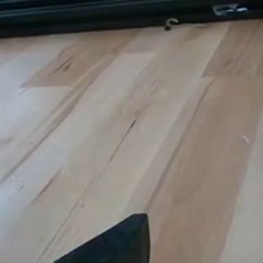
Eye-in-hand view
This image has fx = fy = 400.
which is nearer, the surface at <181, 208> or the surface at <145, 1>
[1] the surface at <181, 208> [2] the surface at <145, 1>
[1]
Quick one: depth of the surface at <112, 63>?
[1] 53.2 cm [2] 29.8 cm
[2]
Out of the surface at <246, 167> and the surface at <55, 170>, which one is the farther away?
[1] the surface at <55, 170> [2] the surface at <246, 167>
[1]
